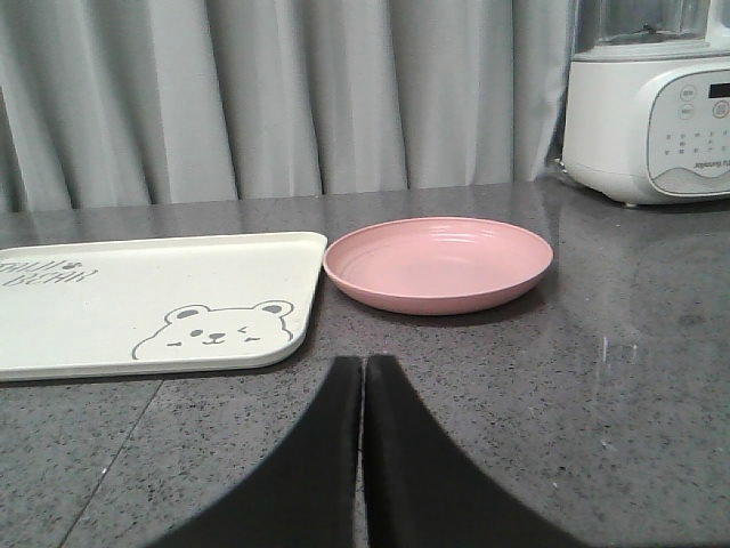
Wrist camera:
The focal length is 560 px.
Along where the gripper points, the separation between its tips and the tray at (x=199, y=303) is 33.6 cm.
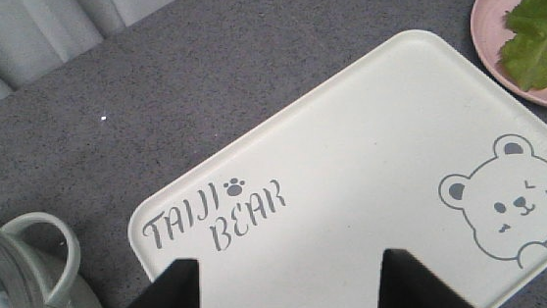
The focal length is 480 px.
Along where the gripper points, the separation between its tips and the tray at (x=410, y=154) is 33.7 cm.
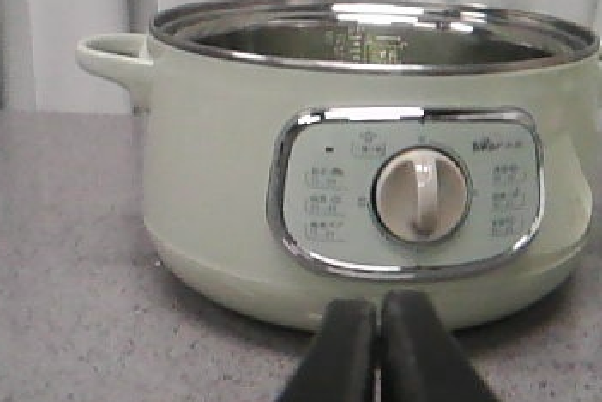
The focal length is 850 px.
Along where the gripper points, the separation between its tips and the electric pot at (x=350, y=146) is 22.2 cm.
